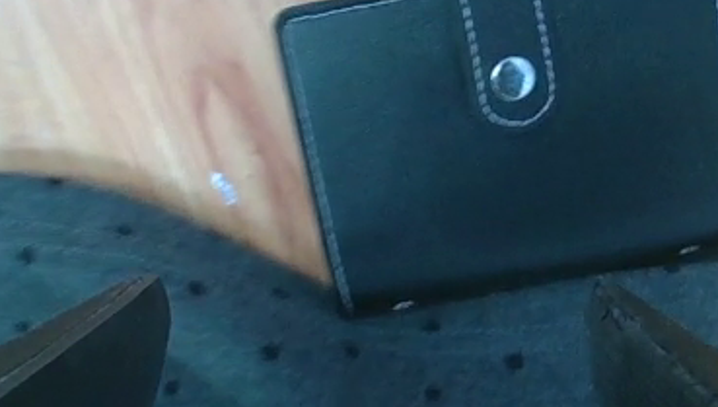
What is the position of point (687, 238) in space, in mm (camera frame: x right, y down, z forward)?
(80, 8, 199)

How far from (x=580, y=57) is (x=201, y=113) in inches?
3.78

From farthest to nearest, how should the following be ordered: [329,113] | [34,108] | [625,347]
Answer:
[34,108] > [329,113] > [625,347]

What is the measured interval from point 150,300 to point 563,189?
0.10 m

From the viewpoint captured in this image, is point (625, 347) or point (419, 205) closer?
point (625, 347)

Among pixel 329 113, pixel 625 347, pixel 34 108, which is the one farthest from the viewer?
pixel 34 108

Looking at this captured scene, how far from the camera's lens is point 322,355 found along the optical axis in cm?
20.1

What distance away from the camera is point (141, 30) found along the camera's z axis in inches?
8.38

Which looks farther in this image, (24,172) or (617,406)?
(24,172)

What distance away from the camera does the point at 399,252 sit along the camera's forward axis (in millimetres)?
206

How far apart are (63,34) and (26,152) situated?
0.108ft

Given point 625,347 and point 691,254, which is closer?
point 625,347

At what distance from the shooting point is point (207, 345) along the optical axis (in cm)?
20.2

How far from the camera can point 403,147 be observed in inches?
7.83

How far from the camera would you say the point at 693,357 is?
10.2 cm

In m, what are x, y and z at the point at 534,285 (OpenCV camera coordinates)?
(0.044, 0.020, 0.206)

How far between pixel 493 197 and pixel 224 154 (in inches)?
2.78

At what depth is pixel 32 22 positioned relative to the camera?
0.21 m

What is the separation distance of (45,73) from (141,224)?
46 mm

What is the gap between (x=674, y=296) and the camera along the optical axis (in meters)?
0.20

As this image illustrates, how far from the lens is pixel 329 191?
0.20 metres

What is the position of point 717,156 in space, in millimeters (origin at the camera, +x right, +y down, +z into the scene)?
(85, -11, 193)

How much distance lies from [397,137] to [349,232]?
26 millimetres
